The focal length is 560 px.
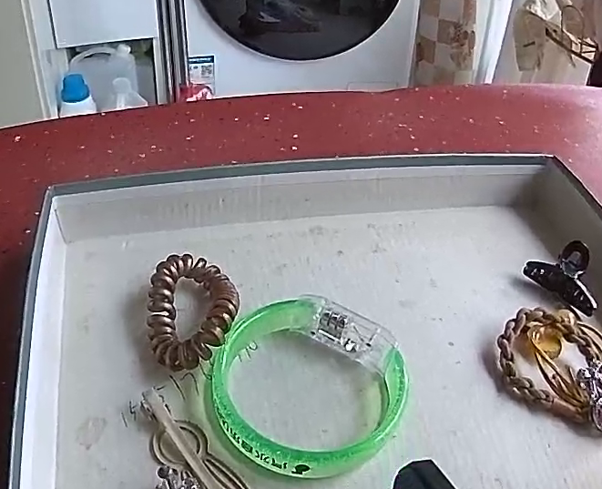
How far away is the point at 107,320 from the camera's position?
232 millimetres

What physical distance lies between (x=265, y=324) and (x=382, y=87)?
1.269 metres

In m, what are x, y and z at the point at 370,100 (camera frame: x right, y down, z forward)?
(0.057, -0.111, 0.428)

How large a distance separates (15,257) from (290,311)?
0.148m

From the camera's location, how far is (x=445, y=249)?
11.50 inches

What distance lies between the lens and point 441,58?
142.7 centimetres

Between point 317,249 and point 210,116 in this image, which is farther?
point 210,116

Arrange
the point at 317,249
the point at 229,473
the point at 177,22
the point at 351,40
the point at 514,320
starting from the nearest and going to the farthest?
the point at 229,473 → the point at 514,320 → the point at 317,249 → the point at 177,22 → the point at 351,40

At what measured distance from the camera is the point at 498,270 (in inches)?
11.23

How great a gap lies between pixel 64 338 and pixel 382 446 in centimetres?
13.8

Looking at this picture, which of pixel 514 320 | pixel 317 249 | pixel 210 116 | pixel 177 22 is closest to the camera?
pixel 514 320

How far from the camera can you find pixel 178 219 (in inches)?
10.88

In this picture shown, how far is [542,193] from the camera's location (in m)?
0.328

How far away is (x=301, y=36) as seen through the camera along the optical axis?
4.092ft

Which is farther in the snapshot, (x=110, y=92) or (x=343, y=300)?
(x=110, y=92)

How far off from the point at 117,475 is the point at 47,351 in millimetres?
60

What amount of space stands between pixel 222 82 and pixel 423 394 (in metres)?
1.164

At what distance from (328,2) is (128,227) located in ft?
3.594

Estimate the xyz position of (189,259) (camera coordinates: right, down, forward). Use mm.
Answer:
(-49, 6, 244)

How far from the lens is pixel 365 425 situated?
207 millimetres

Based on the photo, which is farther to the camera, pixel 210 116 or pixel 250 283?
pixel 210 116

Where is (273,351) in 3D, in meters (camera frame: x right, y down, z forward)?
(-0.011, 0.044, 0.227)

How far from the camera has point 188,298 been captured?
0.245 meters
